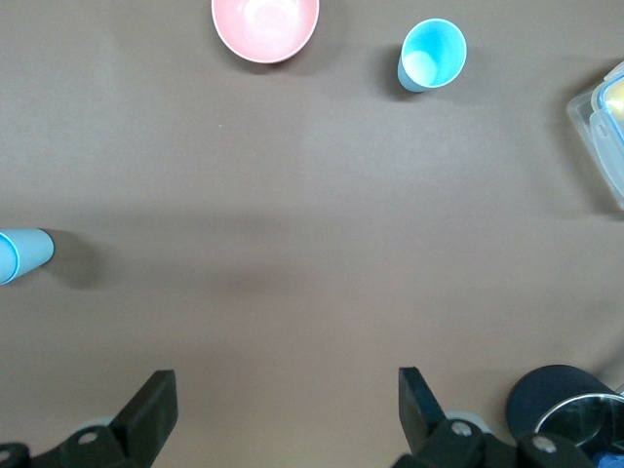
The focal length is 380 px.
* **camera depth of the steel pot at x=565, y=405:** 20.9 inches.
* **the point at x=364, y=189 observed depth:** 21.6 inches.
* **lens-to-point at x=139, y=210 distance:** 22.3 inches.
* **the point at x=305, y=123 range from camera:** 21.1 inches.
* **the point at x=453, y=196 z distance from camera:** 21.5 inches.
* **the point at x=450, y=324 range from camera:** 22.8 inches.
